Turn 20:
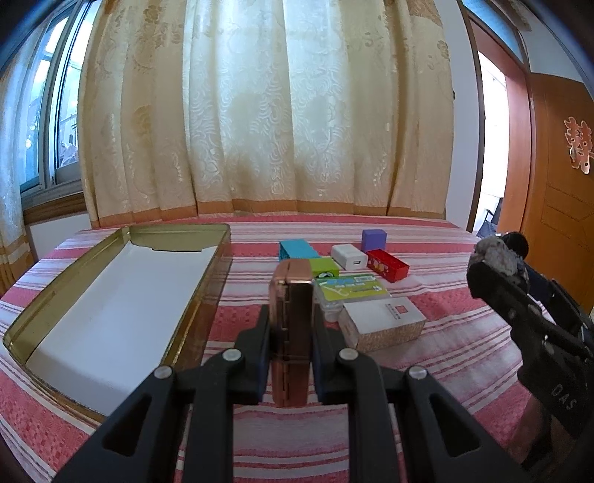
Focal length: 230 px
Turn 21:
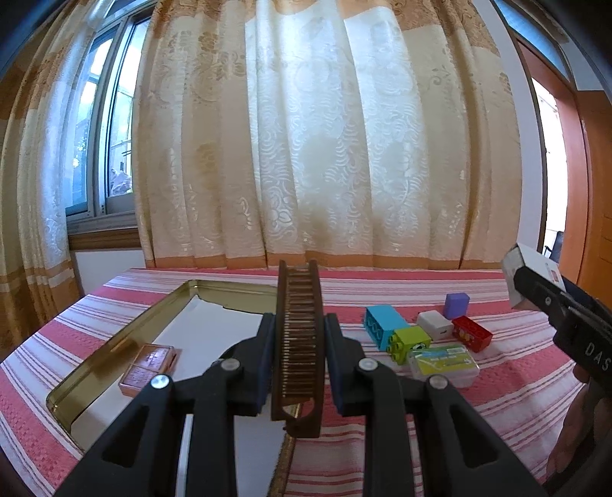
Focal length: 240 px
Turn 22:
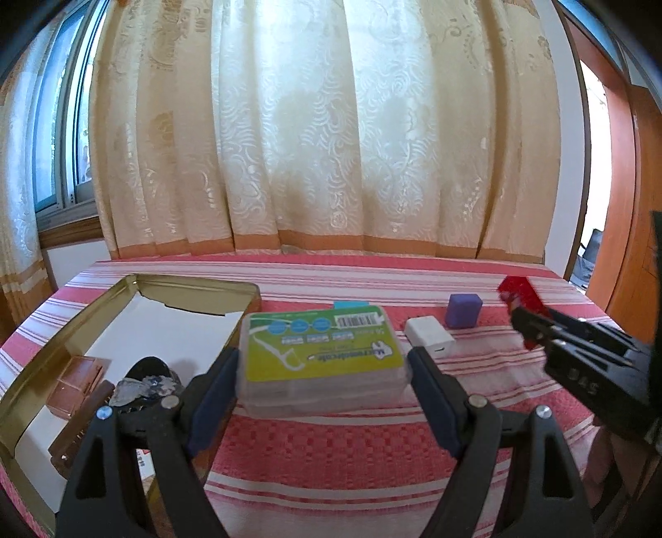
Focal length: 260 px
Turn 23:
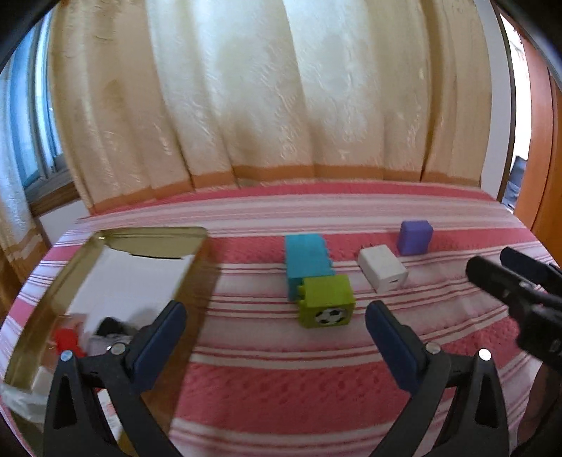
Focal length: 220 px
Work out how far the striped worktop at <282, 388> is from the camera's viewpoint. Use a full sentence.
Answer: The striped worktop at <282, 388> lies at roughly 12.4 cm from the camera.
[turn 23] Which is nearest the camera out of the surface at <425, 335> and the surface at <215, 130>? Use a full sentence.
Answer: Of the surface at <425, 335> and the surface at <215, 130>, the shallower in depth is the surface at <425, 335>.
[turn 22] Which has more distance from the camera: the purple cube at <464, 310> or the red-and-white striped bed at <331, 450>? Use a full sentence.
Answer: Of the red-and-white striped bed at <331, 450> and the purple cube at <464, 310>, the one sitting further away is the purple cube.
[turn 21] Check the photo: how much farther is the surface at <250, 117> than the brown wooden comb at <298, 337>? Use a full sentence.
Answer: Measured from the camera, the surface at <250, 117> sits behind the brown wooden comb at <298, 337> by 31.4 cm.
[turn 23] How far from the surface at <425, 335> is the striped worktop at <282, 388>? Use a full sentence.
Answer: Measured point to point, the striped worktop at <282, 388> and the surface at <425, 335> are 13.2 cm apart.
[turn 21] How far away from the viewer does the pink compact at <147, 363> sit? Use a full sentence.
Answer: Seen from the camera, the pink compact at <147, 363> lies at a depth of 19.0 cm.
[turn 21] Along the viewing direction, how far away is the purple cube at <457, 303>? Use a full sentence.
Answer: Seen from the camera, the purple cube at <457, 303> lies at a depth of 30.4 cm.
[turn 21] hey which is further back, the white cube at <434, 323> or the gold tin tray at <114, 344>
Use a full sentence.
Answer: Comparing how far the white cube at <434, 323> and the gold tin tray at <114, 344> are from the camera, the farther is the white cube.
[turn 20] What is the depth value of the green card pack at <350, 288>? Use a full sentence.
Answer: The photo places the green card pack at <350, 288> at a depth of 23.1 cm.
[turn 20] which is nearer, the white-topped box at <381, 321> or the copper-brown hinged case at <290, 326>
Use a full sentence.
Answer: Checking the white-topped box at <381, 321> against the copper-brown hinged case at <290, 326>, the one with less depth is the copper-brown hinged case.
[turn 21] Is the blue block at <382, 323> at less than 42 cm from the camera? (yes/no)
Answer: yes
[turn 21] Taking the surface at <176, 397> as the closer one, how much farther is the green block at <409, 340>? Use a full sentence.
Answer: The front-to-back separation from the surface at <176, 397> back to the green block at <409, 340> is 16.8 cm.
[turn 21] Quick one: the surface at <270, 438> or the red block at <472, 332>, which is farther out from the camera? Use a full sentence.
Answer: Comparing the red block at <472, 332> with the surface at <270, 438>, the object at greater depth is the red block at <472, 332>.
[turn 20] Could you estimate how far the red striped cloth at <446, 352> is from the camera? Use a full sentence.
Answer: From where the picture was taken, the red striped cloth at <446, 352> is about 17.0 cm away.
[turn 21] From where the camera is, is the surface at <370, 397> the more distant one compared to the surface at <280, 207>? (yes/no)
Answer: no
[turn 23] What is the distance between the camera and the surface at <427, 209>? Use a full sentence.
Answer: The range from the camera to the surface at <427, 209> is 32.2 cm.
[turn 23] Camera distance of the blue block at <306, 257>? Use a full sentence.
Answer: In camera coordinates, the blue block at <306, 257> has a depth of 19.8 cm.
